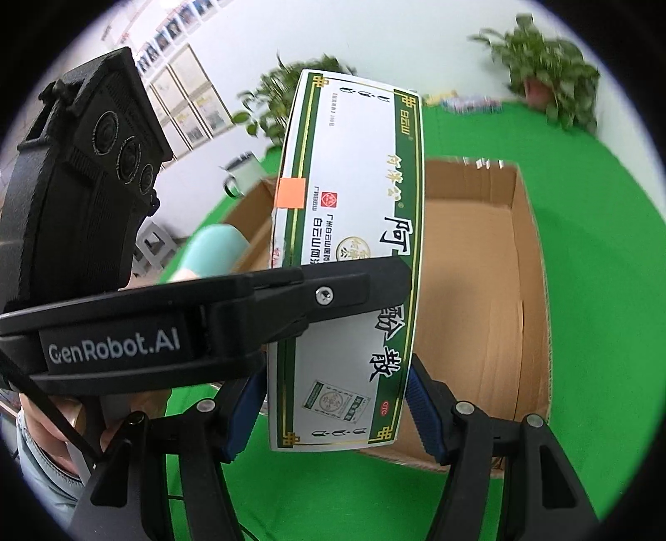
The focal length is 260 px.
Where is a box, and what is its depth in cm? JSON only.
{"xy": [354, 233], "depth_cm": 9.6}
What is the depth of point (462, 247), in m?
0.27
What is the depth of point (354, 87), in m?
0.09
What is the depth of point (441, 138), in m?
0.49
